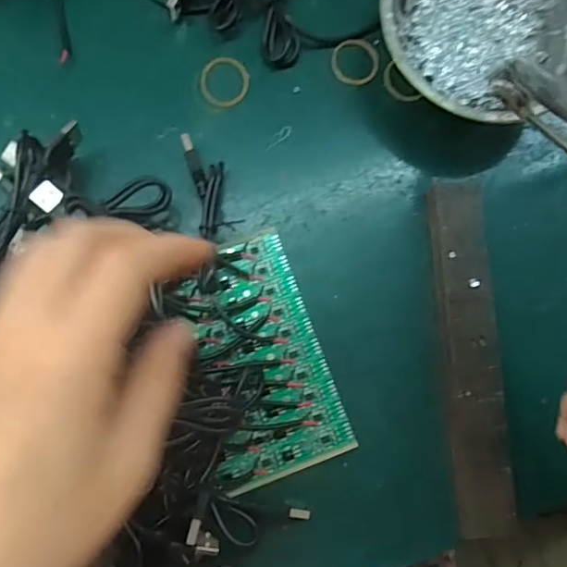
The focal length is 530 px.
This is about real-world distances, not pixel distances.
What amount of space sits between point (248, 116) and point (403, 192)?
0.355ft

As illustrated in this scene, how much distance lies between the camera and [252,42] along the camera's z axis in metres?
0.35

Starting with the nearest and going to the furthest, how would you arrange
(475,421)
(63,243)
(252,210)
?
1. (63,243)
2. (475,421)
3. (252,210)

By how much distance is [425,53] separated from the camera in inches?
13.66

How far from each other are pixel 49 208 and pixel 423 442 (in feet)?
0.80

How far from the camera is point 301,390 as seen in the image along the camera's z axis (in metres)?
0.31

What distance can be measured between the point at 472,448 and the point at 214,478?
0.496ft

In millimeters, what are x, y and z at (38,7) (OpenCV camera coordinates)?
(-148, -165, 343)

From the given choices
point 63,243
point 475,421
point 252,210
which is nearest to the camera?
point 63,243

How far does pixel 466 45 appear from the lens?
13.62 inches

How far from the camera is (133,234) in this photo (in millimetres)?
194

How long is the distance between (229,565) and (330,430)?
3.75 inches

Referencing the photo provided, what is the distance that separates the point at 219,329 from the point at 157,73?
0.16 m

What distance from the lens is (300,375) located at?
12.35 inches

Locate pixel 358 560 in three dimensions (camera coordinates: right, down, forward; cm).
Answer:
(4.4, 16.2, 29.4)

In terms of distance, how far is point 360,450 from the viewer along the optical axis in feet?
1.01

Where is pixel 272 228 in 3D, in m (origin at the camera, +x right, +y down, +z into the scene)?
(-0.006, -0.033, 0.330)

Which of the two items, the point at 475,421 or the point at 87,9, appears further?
the point at 87,9

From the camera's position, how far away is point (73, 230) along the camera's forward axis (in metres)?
0.19

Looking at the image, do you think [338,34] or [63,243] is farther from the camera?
[338,34]

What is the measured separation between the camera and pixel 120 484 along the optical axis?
0.17m

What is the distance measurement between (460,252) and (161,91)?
0.681ft
